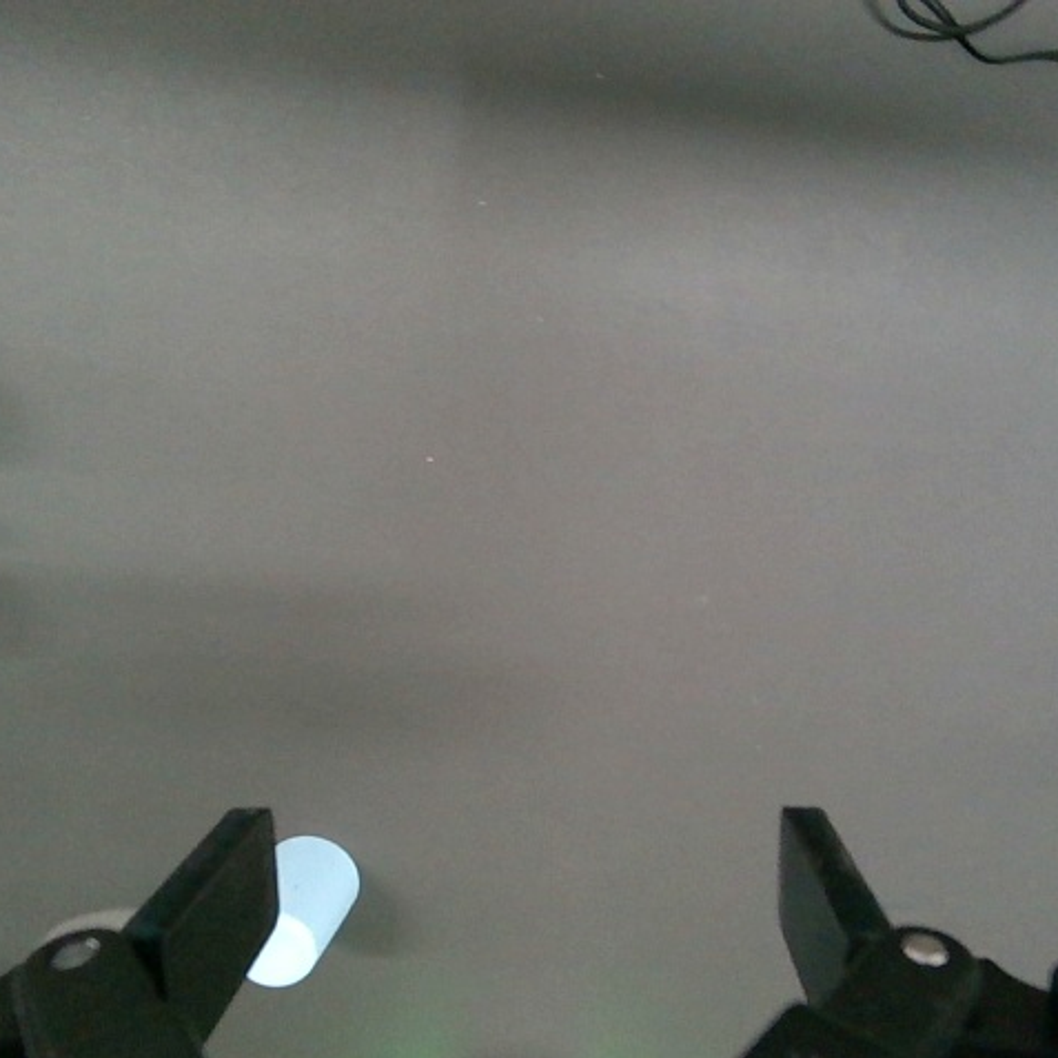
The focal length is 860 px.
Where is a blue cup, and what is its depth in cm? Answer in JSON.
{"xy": [304, 912], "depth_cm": 57.9}
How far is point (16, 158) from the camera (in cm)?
55.0
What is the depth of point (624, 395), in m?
0.586
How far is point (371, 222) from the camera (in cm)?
56.1
